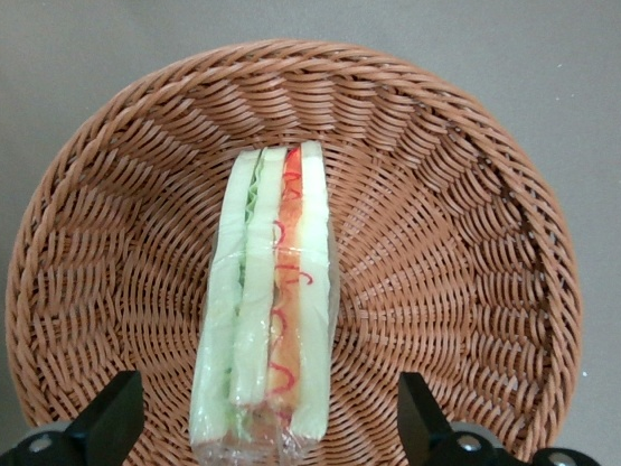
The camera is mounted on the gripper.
Checking: how far is the basket at (448, 245) from my camera right now? No need to be exact.
=> 26 centimetres
How far away does the sandwich at (267, 310) sit from the point where this was shot? No need to be exact.
=> 17 centimetres
Please report the distance between the lens and point (160, 189). No need to be exact.
=> 25 centimetres
What's the z-distance of point (388, 39) from the camera? No need to be exact.
=> 26 centimetres
How far does point (570, 117) lie from the point of view of this shot? No need to be exact.
=> 26 centimetres
